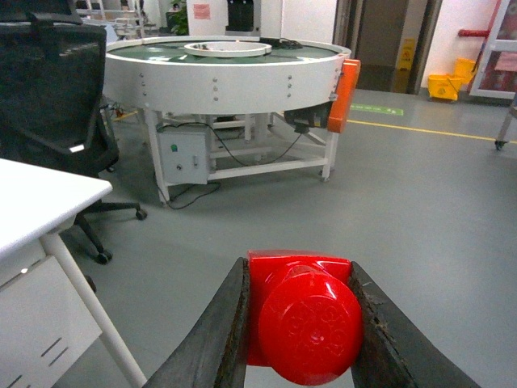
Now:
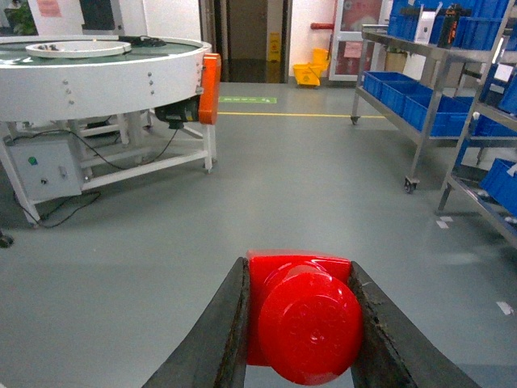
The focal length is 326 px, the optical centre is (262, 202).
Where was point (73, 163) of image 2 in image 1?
[205, 154]
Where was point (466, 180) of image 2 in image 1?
out of view
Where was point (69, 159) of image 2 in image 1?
[203, 150]
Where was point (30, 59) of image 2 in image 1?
[186, 57]
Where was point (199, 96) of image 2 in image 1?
[331, 103]
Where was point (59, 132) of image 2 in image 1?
[199, 125]
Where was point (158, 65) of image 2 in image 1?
[299, 68]
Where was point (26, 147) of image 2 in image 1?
[171, 135]
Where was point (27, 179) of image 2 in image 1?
[166, 163]
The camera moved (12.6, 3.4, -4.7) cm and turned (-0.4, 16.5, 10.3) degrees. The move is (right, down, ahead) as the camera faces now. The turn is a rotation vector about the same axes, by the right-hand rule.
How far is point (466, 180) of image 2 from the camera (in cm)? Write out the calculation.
Match in image 1: out of view, so can't triangulate
Estimated depth ≈ 188.9 cm
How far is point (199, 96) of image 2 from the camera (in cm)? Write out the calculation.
Match in image 1: (331, 103)
Lens distortion: small
Corrected for the turn = (331, 103) rotated by (0.4, -16.5, -10.3) degrees = (218, 99)
Parallax in x = 218 − 199 = 19 px
Pixels from centre = 218 − 262 = -44 px
Depth = (focal length × move right − pixels from centre × move ahead) / parallax = (326 × 12.6 − (-44) × (-4.7)) / 19 = (4107.6 − 206.8) / 19 = 3900.8 / 19 = 205.3 cm
